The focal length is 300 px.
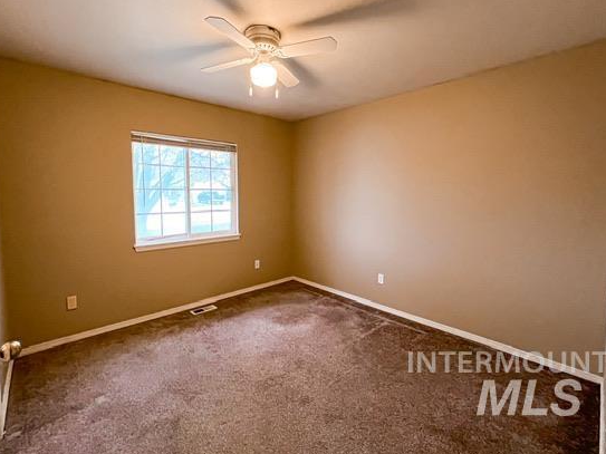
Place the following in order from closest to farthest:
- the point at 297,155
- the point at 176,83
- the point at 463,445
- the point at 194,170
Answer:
the point at 463,445 → the point at 176,83 → the point at 194,170 → the point at 297,155

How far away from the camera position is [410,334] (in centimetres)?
290

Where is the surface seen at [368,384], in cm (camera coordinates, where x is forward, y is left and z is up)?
(218, -46, -109)

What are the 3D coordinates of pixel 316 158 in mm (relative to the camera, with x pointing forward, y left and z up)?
(4054, -183, 926)

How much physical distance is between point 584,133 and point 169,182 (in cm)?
369

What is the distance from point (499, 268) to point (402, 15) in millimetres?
2100

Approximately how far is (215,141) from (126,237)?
1428mm

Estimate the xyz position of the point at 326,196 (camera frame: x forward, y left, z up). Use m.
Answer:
(3.99, -0.31, 0.41)

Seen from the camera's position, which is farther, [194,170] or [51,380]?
[194,170]

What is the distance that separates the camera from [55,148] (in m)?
2.58

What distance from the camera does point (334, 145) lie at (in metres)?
3.81

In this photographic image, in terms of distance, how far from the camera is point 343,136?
3685 millimetres

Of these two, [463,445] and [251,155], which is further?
[251,155]

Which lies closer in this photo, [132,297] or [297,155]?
[132,297]

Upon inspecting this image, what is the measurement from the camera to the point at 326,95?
3.13 m

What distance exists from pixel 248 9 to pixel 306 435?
2.41m

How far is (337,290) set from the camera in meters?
3.99

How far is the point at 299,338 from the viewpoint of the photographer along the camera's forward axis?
2.82 m

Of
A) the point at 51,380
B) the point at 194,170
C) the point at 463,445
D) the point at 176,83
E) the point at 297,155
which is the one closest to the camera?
the point at 463,445

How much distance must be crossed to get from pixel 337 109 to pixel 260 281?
8.16 feet

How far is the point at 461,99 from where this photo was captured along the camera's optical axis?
8.69 feet

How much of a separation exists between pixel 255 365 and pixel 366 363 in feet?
2.84

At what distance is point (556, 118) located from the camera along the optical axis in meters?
2.15
